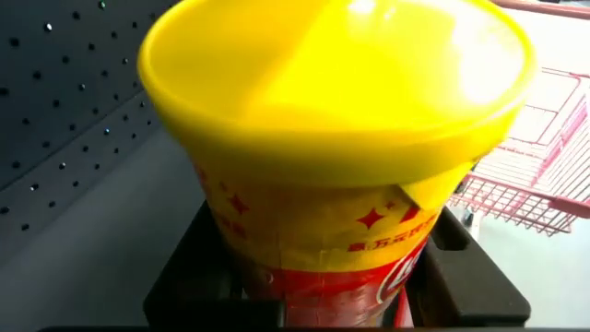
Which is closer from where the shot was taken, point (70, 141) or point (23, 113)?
point (23, 113)

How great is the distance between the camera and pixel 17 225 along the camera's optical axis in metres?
0.240

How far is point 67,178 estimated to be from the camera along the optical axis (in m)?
0.269

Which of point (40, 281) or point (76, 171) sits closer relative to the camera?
point (40, 281)

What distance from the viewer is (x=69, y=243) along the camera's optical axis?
9.91 inches

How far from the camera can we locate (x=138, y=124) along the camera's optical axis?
32.9cm

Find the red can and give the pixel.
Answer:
[333,120]

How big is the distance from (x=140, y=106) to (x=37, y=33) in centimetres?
11.1

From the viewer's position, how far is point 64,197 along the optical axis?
26.9cm

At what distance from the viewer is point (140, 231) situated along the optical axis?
26.0cm

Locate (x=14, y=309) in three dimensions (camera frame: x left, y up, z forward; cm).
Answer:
(20.3, -9.8, 21.7)

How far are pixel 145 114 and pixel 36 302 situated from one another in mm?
198

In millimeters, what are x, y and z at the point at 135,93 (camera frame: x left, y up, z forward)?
(168, 84, 316)

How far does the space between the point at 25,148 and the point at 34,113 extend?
0.028 m

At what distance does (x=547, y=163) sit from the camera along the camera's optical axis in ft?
2.843

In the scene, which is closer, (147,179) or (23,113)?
(23,113)

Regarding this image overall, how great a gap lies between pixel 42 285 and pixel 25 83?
15.3cm

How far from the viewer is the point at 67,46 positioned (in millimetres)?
244
